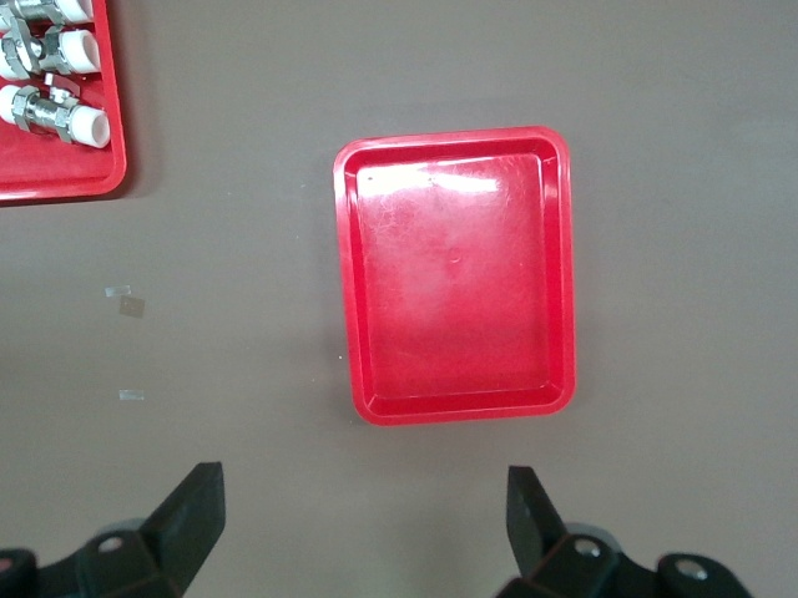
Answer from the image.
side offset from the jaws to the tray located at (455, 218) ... 78 millimetres right
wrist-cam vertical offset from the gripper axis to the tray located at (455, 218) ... 109 millimetres up
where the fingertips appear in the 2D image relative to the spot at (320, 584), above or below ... above
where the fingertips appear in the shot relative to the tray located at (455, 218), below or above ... below
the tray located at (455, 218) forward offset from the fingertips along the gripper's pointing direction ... 422 millimetres
